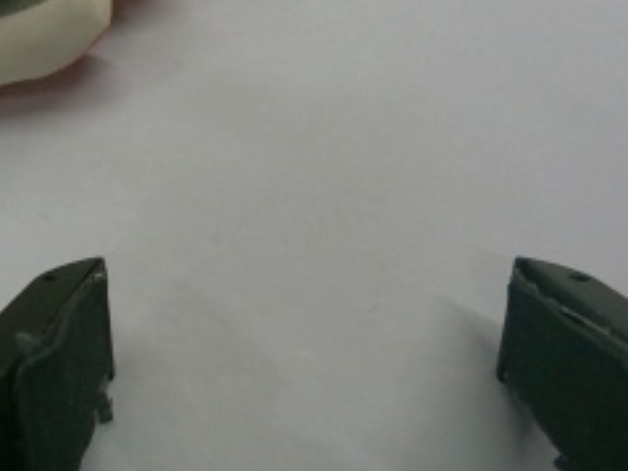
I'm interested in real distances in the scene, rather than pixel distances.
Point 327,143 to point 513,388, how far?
7.6 cm
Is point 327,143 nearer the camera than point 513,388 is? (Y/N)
N
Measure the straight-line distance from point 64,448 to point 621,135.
15.2 cm
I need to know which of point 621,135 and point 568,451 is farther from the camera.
point 621,135
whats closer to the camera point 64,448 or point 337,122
point 64,448
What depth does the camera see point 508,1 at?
18.2 cm
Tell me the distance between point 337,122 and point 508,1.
7.3 cm
